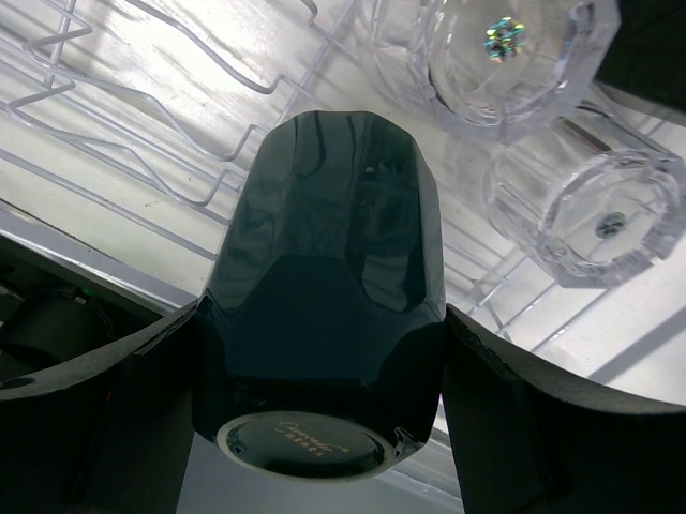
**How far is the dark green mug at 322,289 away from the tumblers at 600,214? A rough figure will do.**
About 5 in

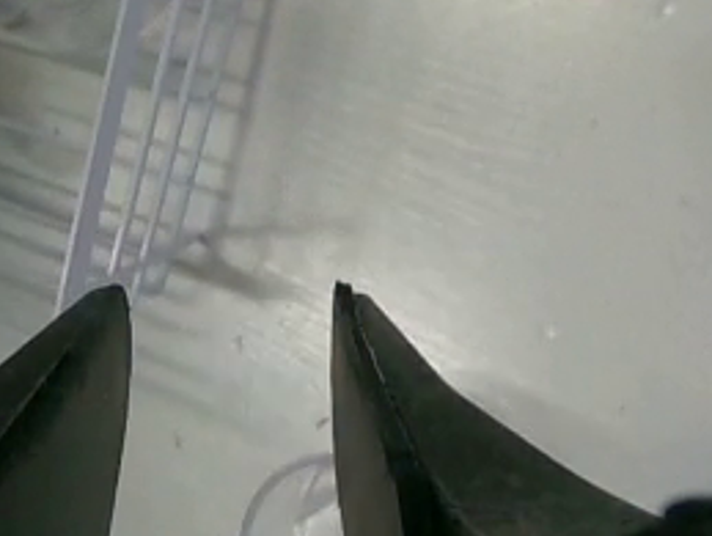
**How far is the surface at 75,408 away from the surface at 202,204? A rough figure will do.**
About 11 in

